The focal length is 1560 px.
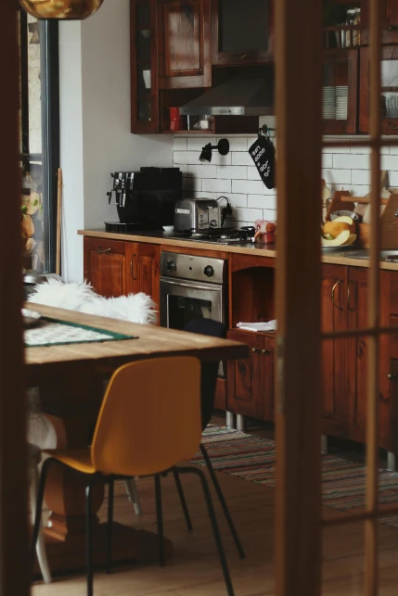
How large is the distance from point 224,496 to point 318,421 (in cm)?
352

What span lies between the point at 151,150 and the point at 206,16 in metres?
1.49

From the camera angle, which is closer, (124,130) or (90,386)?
(90,386)

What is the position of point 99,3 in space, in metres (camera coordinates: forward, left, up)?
(5.95, 0.38, 1.12)

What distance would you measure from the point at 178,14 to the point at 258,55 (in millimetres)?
953

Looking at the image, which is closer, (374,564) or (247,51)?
(374,564)

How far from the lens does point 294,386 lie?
352cm

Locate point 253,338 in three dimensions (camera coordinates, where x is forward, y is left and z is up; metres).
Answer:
(8.56, -0.30, -0.22)

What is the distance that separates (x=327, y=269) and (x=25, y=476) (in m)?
4.74

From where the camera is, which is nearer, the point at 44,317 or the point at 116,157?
the point at 44,317

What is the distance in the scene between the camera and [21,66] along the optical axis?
10.7 m

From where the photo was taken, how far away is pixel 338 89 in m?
7.65

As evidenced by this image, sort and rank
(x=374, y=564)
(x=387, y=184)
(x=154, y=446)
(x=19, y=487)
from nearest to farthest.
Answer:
(x=19, y=487) < (x=374, y=564) < (x=154, y=446) < (x=387, y=184)

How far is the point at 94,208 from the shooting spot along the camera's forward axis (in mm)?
10519

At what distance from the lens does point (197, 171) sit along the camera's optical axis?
1064cm

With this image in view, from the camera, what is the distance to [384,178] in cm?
837

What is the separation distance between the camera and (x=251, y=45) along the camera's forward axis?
30.1ft

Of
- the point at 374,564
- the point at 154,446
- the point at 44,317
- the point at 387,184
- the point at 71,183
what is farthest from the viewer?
the point at 71,183

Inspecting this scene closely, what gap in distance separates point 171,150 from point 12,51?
789 centimetres

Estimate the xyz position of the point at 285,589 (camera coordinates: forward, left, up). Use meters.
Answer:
(3.56, -0.20, -0.66)

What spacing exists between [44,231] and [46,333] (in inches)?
186

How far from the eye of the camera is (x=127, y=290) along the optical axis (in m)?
9.92

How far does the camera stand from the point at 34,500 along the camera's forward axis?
6.07 m
